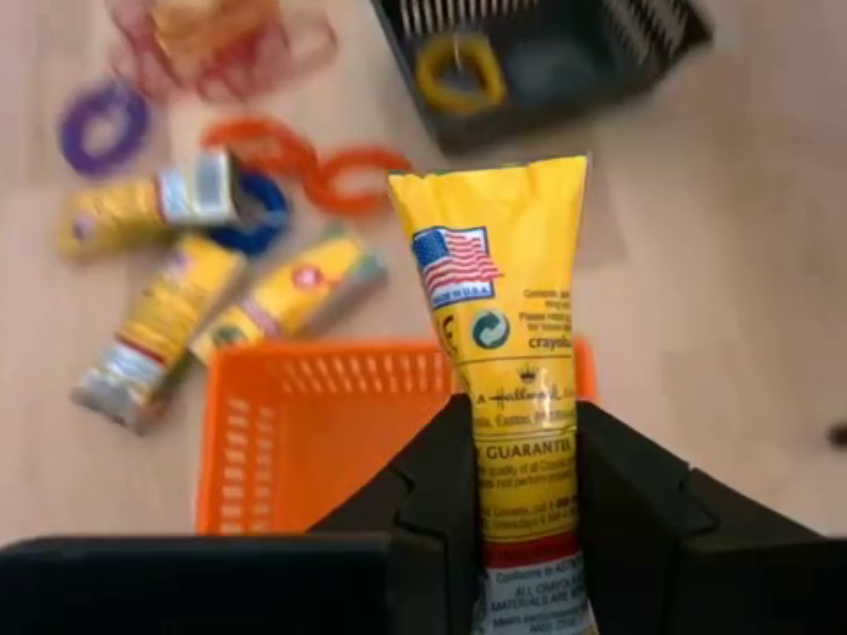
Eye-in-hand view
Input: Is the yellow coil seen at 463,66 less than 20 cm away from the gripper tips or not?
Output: nope
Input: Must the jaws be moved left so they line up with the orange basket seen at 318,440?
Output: yep
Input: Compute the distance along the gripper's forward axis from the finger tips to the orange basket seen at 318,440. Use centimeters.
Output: 13.8
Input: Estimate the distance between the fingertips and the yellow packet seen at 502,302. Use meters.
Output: 0.028
